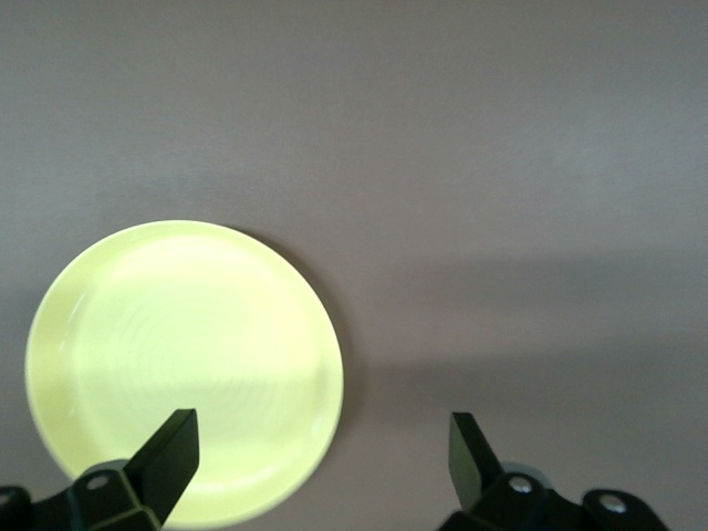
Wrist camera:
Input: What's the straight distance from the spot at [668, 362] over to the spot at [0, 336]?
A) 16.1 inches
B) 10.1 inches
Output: A) 16.1 inches
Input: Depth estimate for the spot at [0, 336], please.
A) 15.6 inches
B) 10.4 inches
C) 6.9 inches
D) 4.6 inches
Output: B) 10.4 inches
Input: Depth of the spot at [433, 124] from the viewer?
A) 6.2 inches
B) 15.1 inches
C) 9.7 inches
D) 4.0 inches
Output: C) 9.7 inches
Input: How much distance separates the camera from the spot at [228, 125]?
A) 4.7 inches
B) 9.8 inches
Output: B) 9.8 inches
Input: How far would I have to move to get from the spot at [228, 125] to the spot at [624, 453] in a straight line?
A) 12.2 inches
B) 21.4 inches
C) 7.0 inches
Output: A) 12.2 inches
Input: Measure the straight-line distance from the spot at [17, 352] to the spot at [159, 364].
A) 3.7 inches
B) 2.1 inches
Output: A) 3.7 inches
